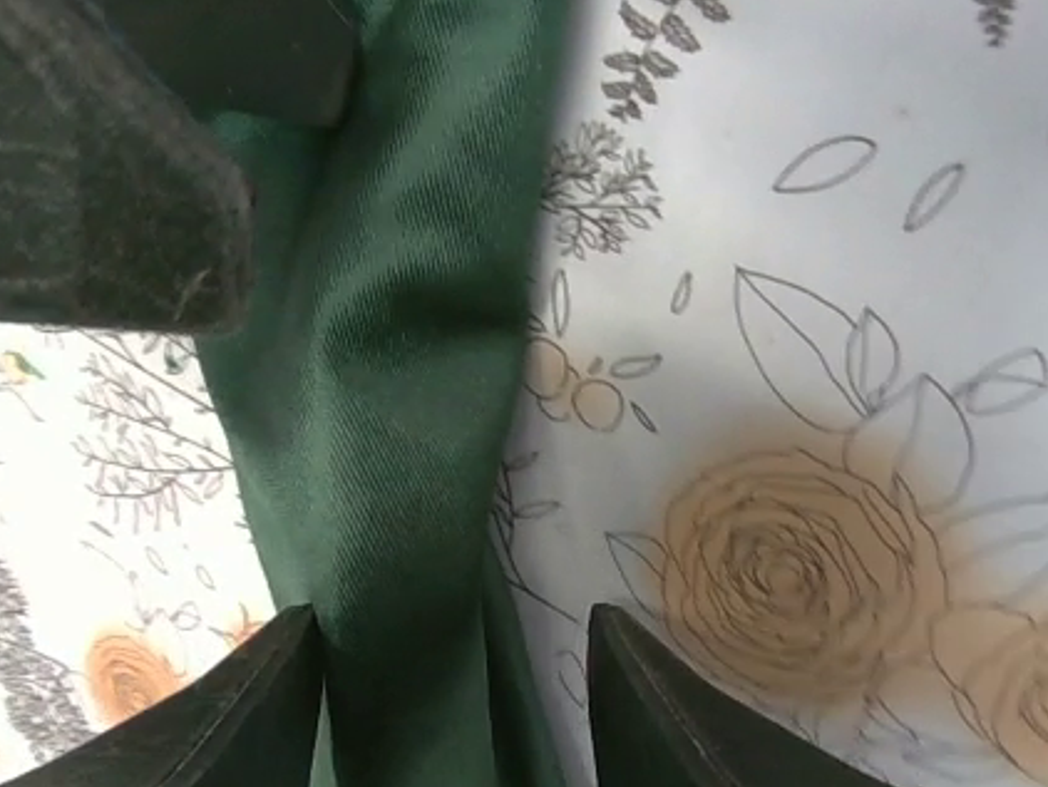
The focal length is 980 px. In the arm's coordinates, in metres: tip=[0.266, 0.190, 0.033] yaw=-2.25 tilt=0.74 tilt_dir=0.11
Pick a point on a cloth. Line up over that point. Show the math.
Cloth: pixel (366, 386)
Spot straight below the gripper: (453, 628)
Offset right in the picture ≈ -0.011 m
Offset up in the picture ≈ 0.037 m
Picture right, in the arm's axes = (cos(yaw), sin(yaw)) = (cos(-2.25), sin(-2.25)) = (-0.628, -0.778)
Picture up, in the arm's axes = (-sin(yaw), cos(yaw)) = (0.778, -0.628)
Move = offset right * picture right + offset up * picture up = -0.011 * (-0.628, -0.778) + 0.037 * (0.778, -0.628) = (0.036, -0.015) m
Goal = tip + move = (0.266, 0.190) + (0.036, -0.015) = (0.302, 0.175) m
Length of the move = sqrt(0.036^2 + (-0.015)^2) = 0.039 m
Lined up before the move (within 0.02 m)? 0.039 >= 0.02, so no
